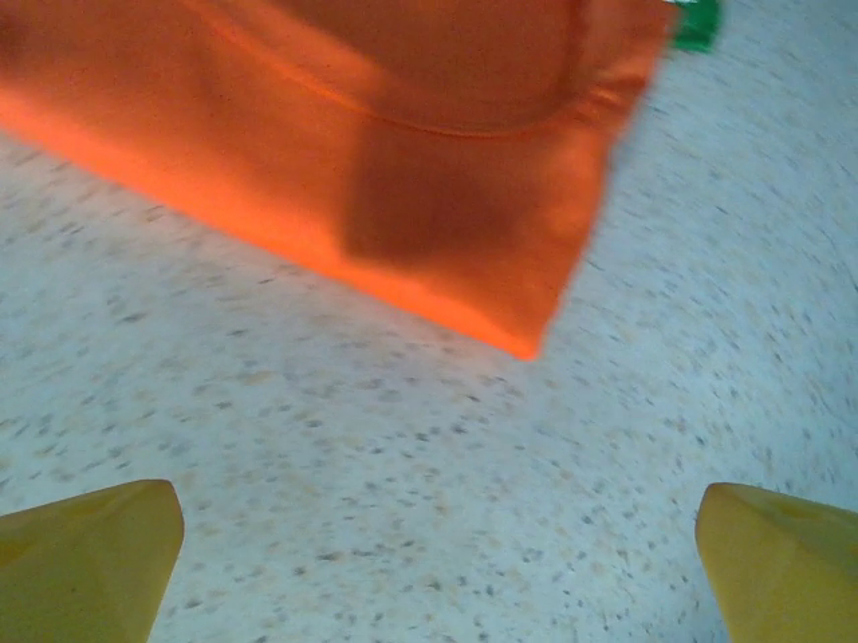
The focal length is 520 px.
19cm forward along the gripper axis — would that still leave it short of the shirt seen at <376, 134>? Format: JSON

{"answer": false}

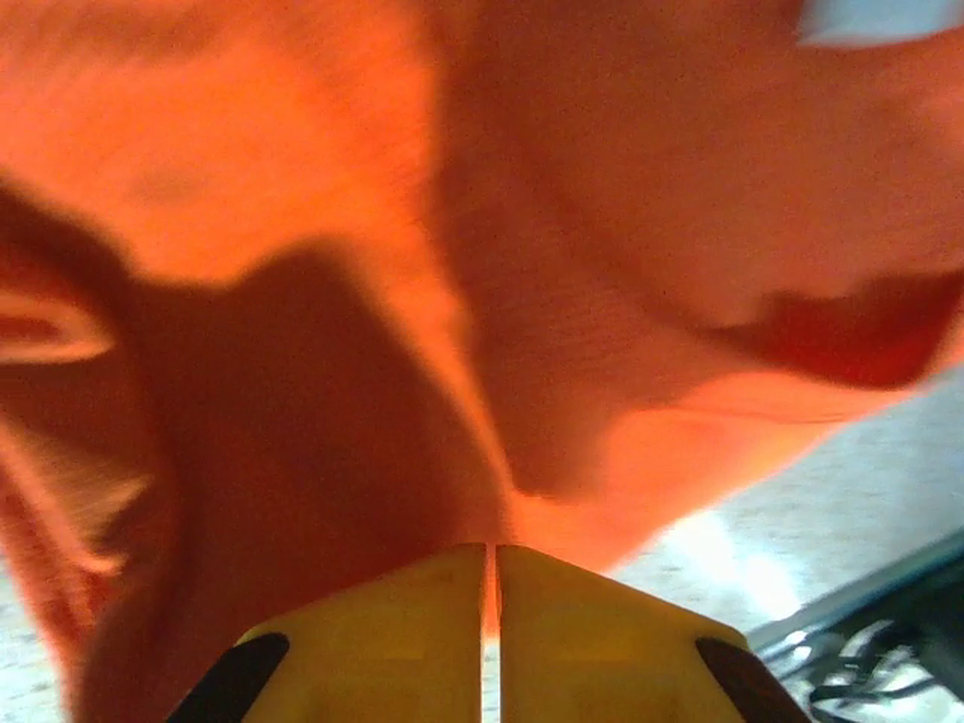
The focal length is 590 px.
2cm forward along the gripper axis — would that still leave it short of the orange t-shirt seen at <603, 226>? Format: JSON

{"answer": true}

